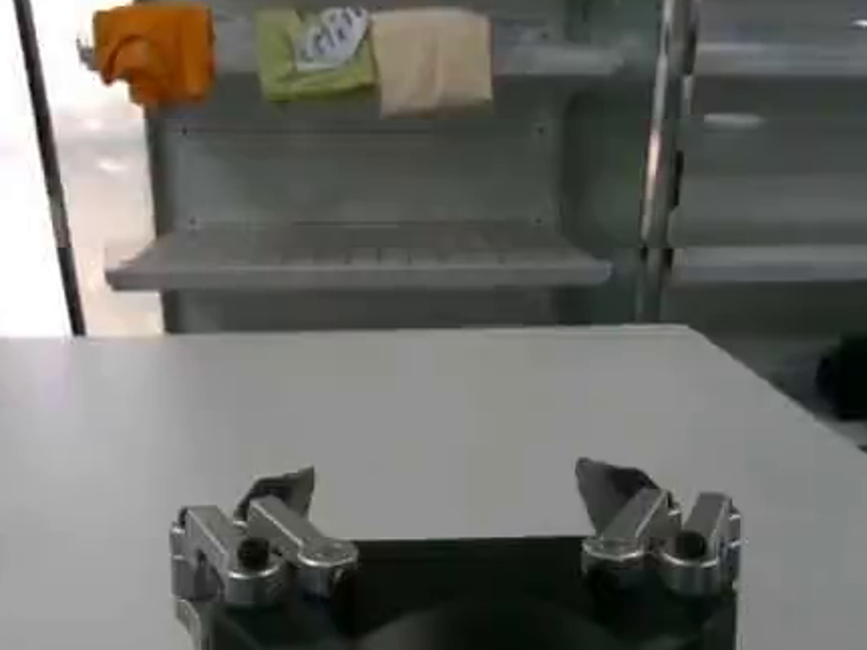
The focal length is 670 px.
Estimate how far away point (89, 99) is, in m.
1.628
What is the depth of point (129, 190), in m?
1.694
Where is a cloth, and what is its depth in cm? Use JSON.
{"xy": [151, 35], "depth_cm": 104.5}
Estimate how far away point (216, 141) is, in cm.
146.7
